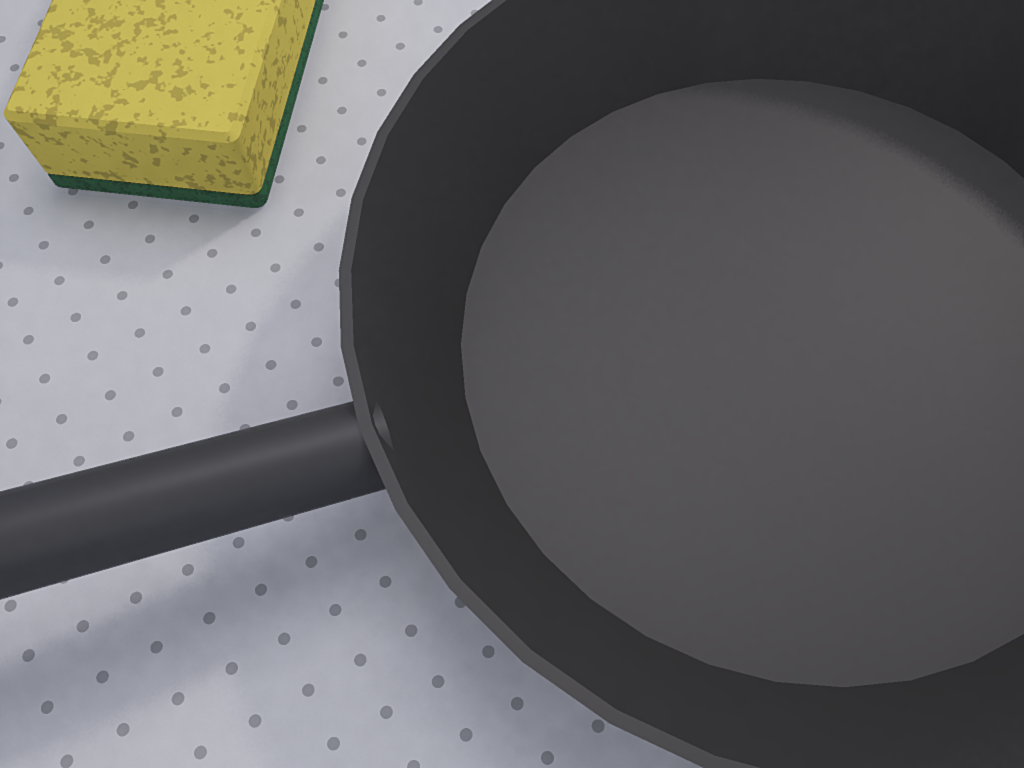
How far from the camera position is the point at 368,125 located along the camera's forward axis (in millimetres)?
305

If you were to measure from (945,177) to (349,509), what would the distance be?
201 mm

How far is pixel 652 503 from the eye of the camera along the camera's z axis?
249 mm

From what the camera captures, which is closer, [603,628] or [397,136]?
[603,628]

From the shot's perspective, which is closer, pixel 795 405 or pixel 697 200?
pixel 795 405

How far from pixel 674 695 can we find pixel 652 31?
0.637 feet

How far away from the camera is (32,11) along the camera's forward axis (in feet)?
1.069

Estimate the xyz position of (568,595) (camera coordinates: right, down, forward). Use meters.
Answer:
(0.014, 0.051, 0.231)

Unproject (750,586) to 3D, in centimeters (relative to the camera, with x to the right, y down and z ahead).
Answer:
(6.0, 5.1, 24.0)

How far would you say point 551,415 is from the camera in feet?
0.850

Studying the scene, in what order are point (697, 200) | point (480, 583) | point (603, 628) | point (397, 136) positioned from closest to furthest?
point (480, 583), point (603, 628), point (397, 136), point (697, 200)

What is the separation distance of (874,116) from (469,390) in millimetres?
155

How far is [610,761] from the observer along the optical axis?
0.227m

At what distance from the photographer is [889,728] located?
0.683ft

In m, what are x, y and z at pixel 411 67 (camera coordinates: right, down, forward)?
(-0.033, -0.104, 0.314)

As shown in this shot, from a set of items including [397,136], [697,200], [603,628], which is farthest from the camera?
[697,200]

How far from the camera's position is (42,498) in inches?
7.73

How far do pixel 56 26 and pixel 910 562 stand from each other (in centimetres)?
27.8

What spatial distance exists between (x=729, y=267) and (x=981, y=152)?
0.090 meters

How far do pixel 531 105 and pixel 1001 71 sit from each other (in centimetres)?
13.9

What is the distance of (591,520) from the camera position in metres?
0.247

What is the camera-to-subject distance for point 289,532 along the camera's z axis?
0.823 feet
